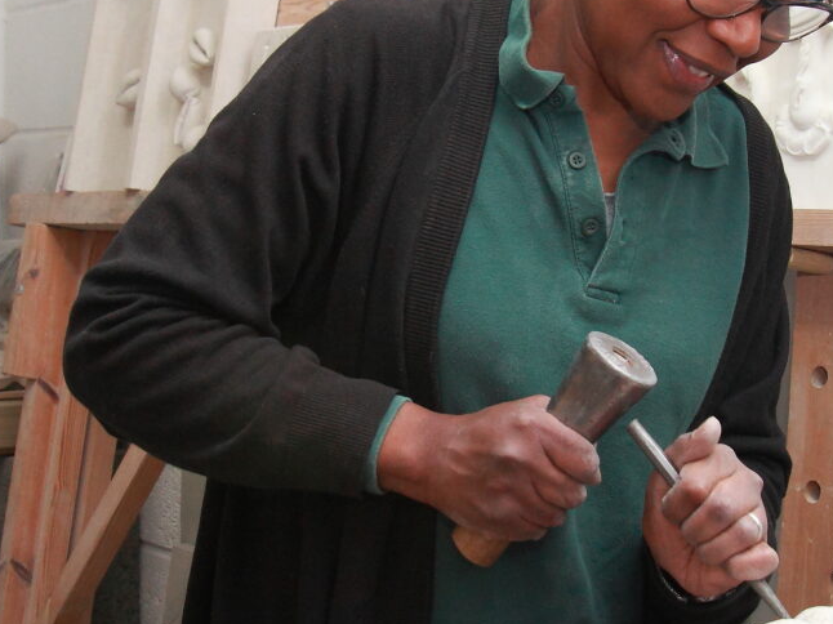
**In this picture, how far from the camera is the wooden mallet?**
170 centimeters

**Estimate the camera's range to the woman carving stone.**
183 centimeters

**Estimate the camera's range to pixel column 503, row 222.**
185 centimeters

**What's the as-the-crow-flies distance from the woman carving stone at column 444, row 360 to the wooden mallet at column 582, row 411?**
17 centimeters

**How far would I have to move to get from pixel column 570, row 591 to pixel column 366, row 616 in a straight line?**
17 centimeters

**I'd like to know the distance between pixel column 263, row 585 and pixel column 503, row 222.**
36 centimeters

**I want to know how far pixel column 570, row 591 is from the camera.**
189 centimeters

**At what distance from the camera does pixel column 366, row 616 appear?**
185 centimeters

